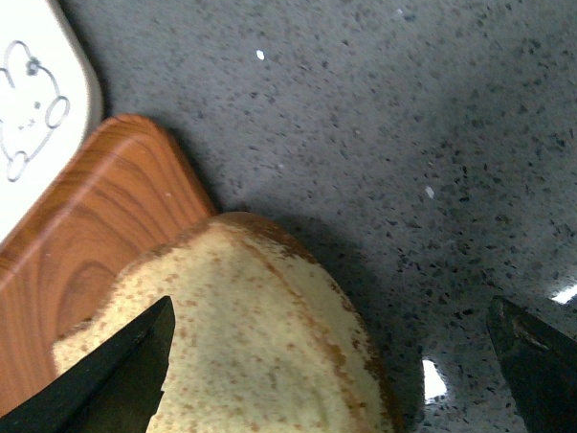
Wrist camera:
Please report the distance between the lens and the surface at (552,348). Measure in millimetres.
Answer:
Around 78 millimetres
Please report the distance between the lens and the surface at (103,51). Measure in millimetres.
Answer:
Around 197 millimetres
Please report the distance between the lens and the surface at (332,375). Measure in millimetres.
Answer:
Around 97 millimetres
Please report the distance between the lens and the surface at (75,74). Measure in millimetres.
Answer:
Around 198 millimetres
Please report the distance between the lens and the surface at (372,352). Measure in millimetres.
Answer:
Around 106 millimetres
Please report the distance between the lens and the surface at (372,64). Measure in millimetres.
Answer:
Around 133 millimetres
